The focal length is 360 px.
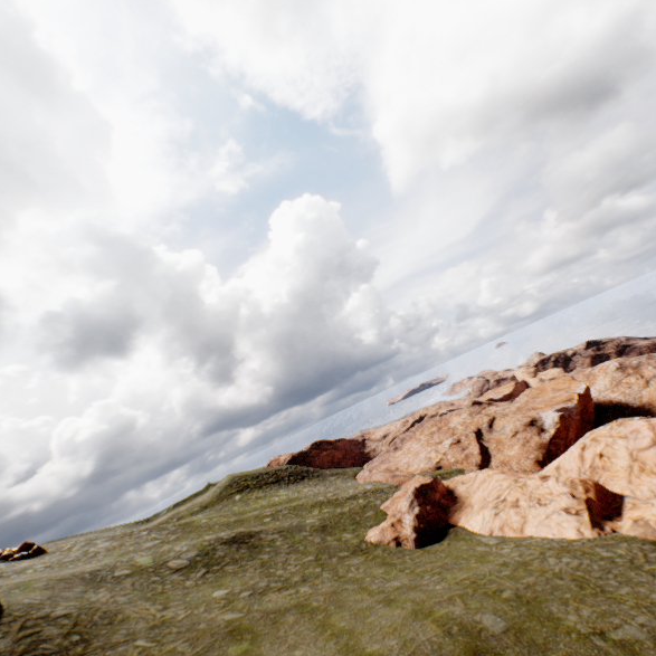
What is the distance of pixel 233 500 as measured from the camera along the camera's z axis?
5485 centimetres

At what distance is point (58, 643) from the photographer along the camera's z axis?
15.1 meters

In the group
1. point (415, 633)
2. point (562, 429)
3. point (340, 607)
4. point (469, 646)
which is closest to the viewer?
point (469, 646)

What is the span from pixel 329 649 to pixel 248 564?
13.2m

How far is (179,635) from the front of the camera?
15597 millimetres

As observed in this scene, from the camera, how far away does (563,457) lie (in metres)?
30.0

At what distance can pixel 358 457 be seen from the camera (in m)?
78.6

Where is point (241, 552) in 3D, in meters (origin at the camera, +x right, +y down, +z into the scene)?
(-6.29, 16.69, 25.95)

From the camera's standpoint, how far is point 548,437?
4122 cm

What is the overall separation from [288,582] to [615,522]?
19285 mm

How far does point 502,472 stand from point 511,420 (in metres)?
20.0

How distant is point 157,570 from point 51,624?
24.2 ft

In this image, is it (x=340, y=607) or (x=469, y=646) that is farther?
(x=340, y=607)

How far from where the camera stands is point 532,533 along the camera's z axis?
72.4ft

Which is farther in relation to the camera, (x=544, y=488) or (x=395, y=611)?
(x=544, y=488)

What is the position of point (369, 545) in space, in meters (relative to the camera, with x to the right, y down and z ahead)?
(3.09, 16.30, 25.93)

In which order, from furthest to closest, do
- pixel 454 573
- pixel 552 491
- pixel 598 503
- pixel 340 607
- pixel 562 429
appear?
pixel 562 429 → pixel 552 491 → pixel 598 503 → pixel 454 573 → pixel 340 607

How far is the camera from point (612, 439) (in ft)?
89.6

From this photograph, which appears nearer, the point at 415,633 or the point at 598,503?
the point at 415,633

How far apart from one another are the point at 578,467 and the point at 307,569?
877 inches

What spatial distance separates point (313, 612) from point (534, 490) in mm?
17515

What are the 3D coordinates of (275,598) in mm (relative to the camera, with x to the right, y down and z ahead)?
(-2756, 14436, 18575)

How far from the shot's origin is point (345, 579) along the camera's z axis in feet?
66.4
